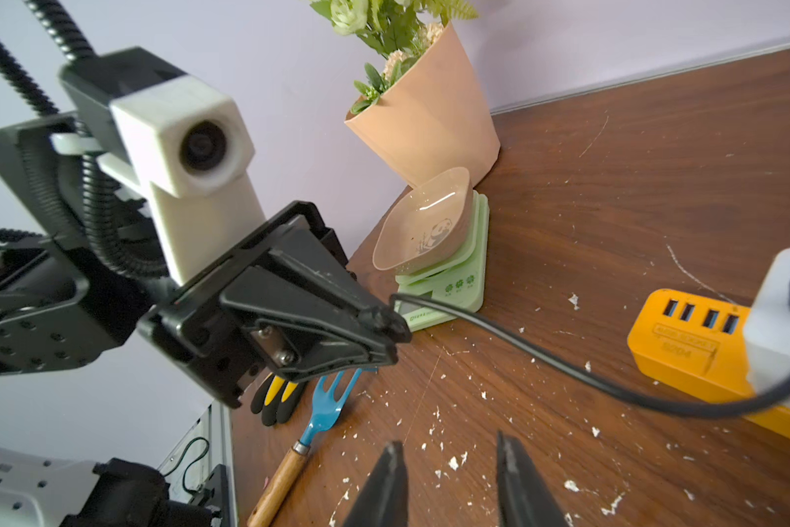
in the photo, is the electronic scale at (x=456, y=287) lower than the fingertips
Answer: no
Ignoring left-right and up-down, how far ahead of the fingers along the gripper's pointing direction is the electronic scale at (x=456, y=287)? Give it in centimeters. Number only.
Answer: 26.8
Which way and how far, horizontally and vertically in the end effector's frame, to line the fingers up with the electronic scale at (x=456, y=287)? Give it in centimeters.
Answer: right 1.0 / down 9.5
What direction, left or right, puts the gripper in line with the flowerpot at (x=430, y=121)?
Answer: left
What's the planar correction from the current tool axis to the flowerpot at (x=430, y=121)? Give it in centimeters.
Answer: left 2.2 / up 5.7
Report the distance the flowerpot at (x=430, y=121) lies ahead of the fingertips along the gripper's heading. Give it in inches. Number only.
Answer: 16.4
